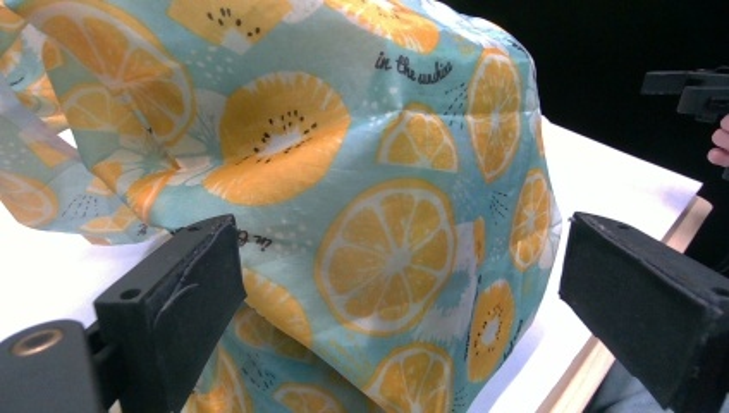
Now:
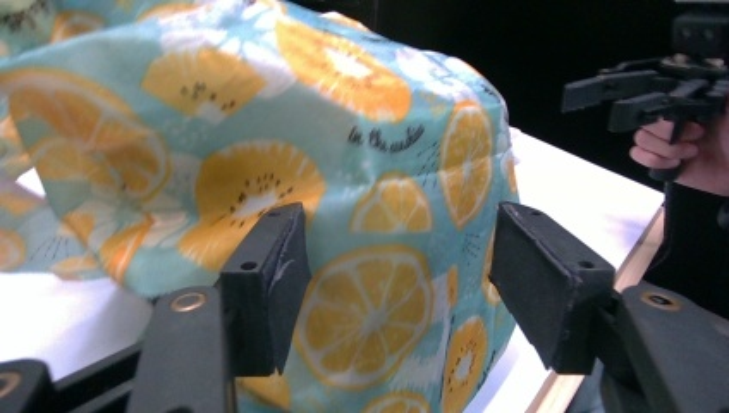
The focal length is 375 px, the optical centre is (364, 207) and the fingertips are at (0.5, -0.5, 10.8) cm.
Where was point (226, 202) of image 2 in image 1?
[250, 142]
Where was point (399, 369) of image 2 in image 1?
[423, 318]
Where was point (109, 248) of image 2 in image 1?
[135, 189]
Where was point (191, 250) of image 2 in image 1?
[217, 186]
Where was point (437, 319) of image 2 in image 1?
[460, 268]
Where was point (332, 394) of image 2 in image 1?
[355, 339]
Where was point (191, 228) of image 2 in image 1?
[216, 169]
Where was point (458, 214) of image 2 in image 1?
[485, 165]
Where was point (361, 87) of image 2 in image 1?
[388, 16]
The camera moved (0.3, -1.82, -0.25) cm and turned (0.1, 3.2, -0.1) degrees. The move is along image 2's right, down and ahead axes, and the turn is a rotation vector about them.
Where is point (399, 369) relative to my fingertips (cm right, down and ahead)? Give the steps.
In image 1: (423, 318)
Lens distortion: small
Corrected for the turn = (423, 318) rotated by (-0.1, -3.2, 0.1) degrees = (402, 318)
Parallax in y = 318 - 369 = -51 px
Pixels from centre = 318 - 207 = 111 px
Depth = (focal length * move down - pixels from centre * move ahead) / parallax = (375 * (-1.82) - 111 * (-0.25)) / (-51) = (-682.5 - (-27.75)) / (-51) = -654.75 / (-51) = 12.8 cm
Right of the camera = (x - centre x) * depth / focal length = (399 - 364) * 12.8 / 375 = 1.2 cm
Down from the camera = (y - centre y) * depth / focal length = (369 - 207) * 12.8 / 375 = 5.5 cm
Offset = (right, down, depth) - fingertips = (1.2, 5.5, 12.8) - (0.5, -0.5, 10.8) = (0.7, 6.0, 2.0) cm
If I closed now, would that point be between the fingertips? no
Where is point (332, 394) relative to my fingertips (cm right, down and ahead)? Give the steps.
In image 1: (355, 339)
Lens distortion: small
Corrected for the turn = (355, 339) rotated by (-0.1, -3.2, 0.1) degrees = (334, 340)
Parallax in y = 340 - 394 = -54 px
Pixels from centre = 340 - 207 = 133 px
Depth = (focal length * move down - pixels from centre * move ahead) / parallax = (375 * (-1.82) - 133 * (-0.25)) / (-54) = (-682.5 - (-33.25)) / (-54) = -649.25 / (-54) = 12.0 cm
Right of the camera = (x - centre x) * depth / focal length = (332 - 364) * 12.0 / 375 = -1.0 cm
Down from the camera = (y - centre y) * depth / focal length = (394 - 207) * 12.0 / 375 = 6.0 cm
Offset = (right, down, depth) - fingertips = (-1.0, 6.0, 12.0) - (0.5, -0.5, 10.8) = (-1.5, 6.5, 1.2) cm
If I closed now, would that point be between the fingertips? no
